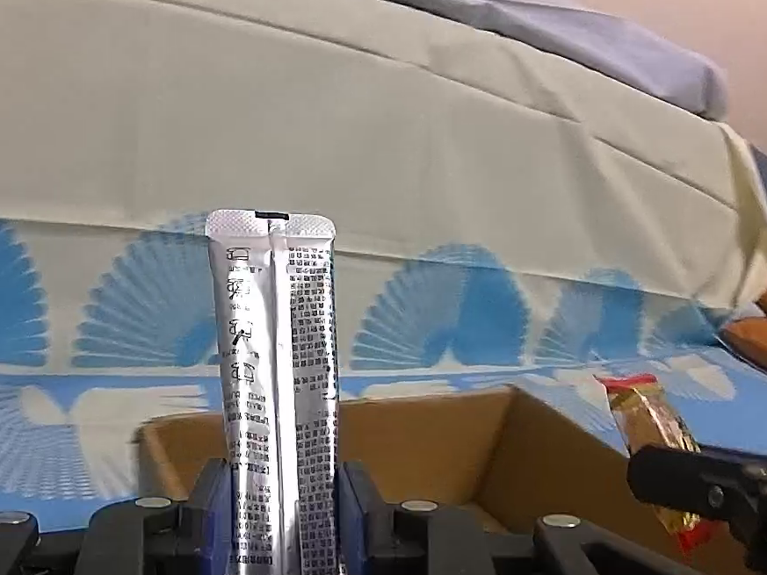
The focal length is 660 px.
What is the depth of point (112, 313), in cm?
57.8
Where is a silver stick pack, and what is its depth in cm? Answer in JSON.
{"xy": [278, 399], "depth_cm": 16.3}
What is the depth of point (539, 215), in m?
0.81
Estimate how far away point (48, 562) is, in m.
0.09
